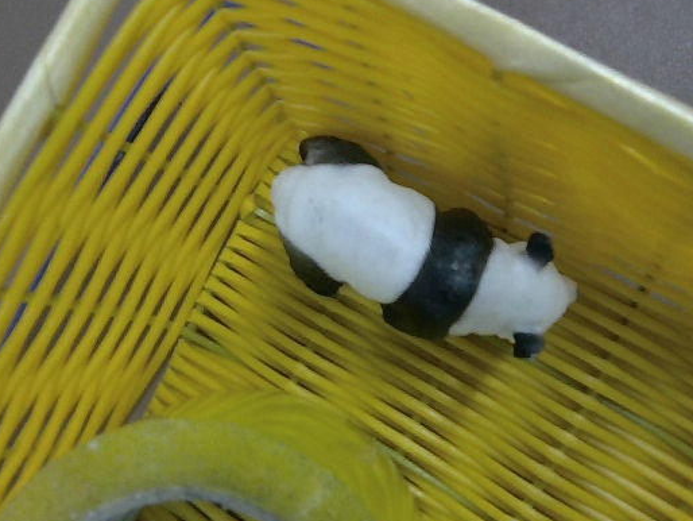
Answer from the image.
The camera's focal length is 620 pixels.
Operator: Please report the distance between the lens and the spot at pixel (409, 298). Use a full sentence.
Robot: Relative to the camera, the spot at pixel (409, 298) sits at a depth of 16.5 centimeters.
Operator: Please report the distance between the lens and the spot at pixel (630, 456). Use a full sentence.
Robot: Relative to the camera, the spot at pixel (630, 456) sits at a depth of 19.6 centimeters.
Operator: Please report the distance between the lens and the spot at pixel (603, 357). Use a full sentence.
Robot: Relative to the camera, the spot at pixel (603, 357) sits at a depth of 19.8 centimeters.
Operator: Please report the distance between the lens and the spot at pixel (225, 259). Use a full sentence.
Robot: Relative to the camera, the spot at pixel (225, 259) sits at a depth of 22.1 centimeters.
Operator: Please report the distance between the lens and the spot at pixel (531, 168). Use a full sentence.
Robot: Relative to the camera, the spot at pixel (531, 168) sits at a depth of 16.8 centimeters.
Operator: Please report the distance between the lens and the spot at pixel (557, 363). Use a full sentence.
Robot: Relative to the camera, the spot at pixel (557, 363) sits at a depth of 20.1 centimeters.
